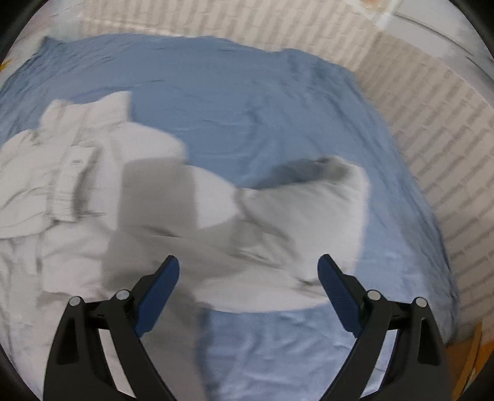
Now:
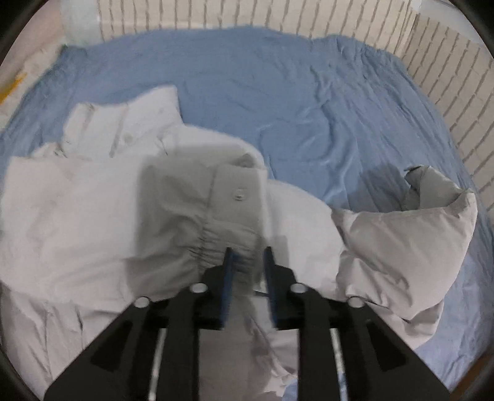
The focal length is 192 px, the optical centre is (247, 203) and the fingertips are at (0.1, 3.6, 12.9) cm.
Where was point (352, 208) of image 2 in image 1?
[254, 188]
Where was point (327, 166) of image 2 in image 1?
[239, 158]
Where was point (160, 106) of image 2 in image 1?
[114, 107]
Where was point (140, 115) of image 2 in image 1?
[99, 113]
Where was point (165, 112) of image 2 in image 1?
[117, 112]
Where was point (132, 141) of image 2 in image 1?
[91, 133]
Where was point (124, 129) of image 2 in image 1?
[86, 123]
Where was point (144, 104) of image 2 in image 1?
[103, 105]
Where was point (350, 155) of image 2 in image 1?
[265, 151]
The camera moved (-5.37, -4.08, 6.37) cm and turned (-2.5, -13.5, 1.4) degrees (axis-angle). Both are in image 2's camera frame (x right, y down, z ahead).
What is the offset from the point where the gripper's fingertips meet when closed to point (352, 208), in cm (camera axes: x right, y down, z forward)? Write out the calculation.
In image 1: (254, 188)
Lens distortion: too large to triangulate
Depth by eye ≈ 24.6 cm
Right of the camera ≈ 15.1 cm
Down from the camera ≈ 0.7 cm
Offset = (right, down, depth) - fingertips = (15.1, 0.7, 24.6) - (0.1, 3.6, 12.9) = (15.0, -2.9, 11.7) cm
Between the fingers? no
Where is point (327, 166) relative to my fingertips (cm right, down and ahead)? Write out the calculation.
In image 1: (239, 158)
Lens distortion: too large to triangulate
Depth by eye ≈ 27.0 cm
Right of the camera ≈ 12.2 cm
Down from the camera ≈ -5.6 cm
Offset = (right, down, depth) - fingertips = (12.2, -5.6, 27.0) - (0.1, 3.6, 12.9) = (12.1, -9.2, 14.1) cm
Between the fingers? no
